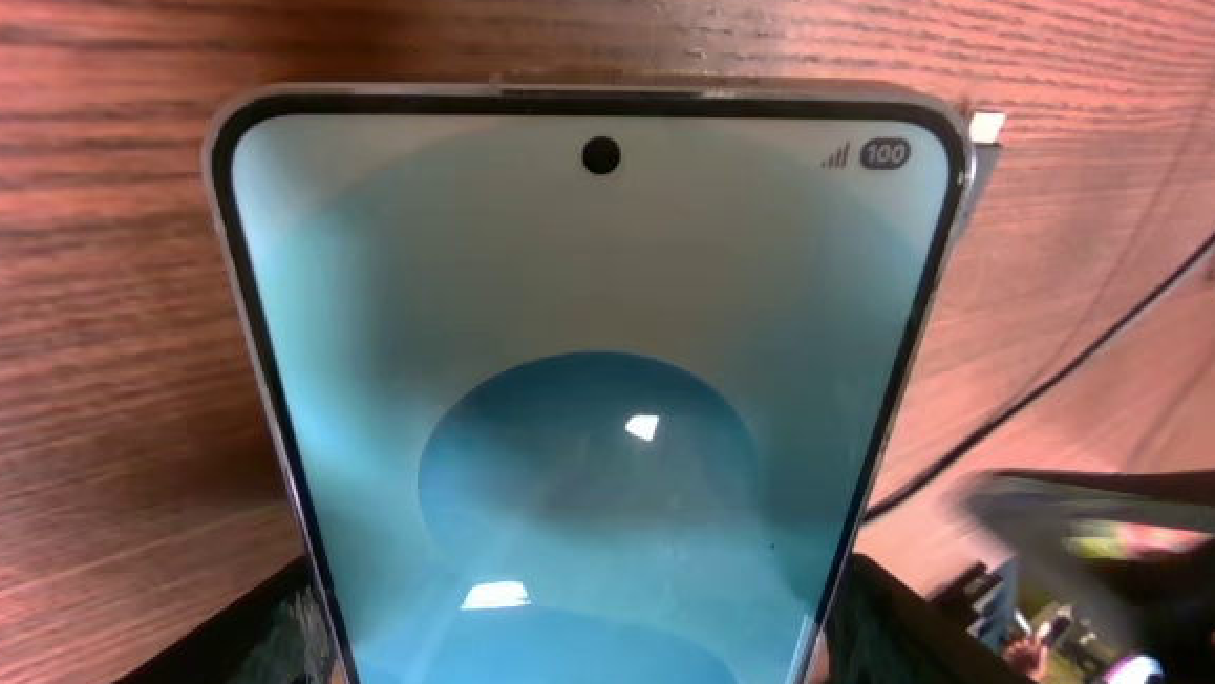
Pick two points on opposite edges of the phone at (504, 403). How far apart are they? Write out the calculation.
Actual span ≈ 7.2 cm
Endpoints: (265, 403), (897, 403)
Span in pixels = 897 − 265 = 632 px
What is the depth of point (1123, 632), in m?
0.175
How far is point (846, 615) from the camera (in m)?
0.079
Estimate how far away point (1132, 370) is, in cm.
43.0
